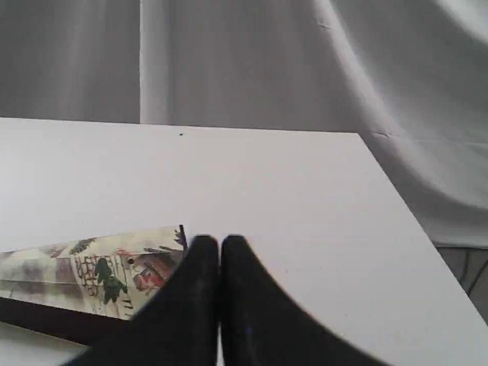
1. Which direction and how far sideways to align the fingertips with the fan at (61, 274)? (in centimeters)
Left 12.4 cm
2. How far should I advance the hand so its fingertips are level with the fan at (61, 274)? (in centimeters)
21.4 cm
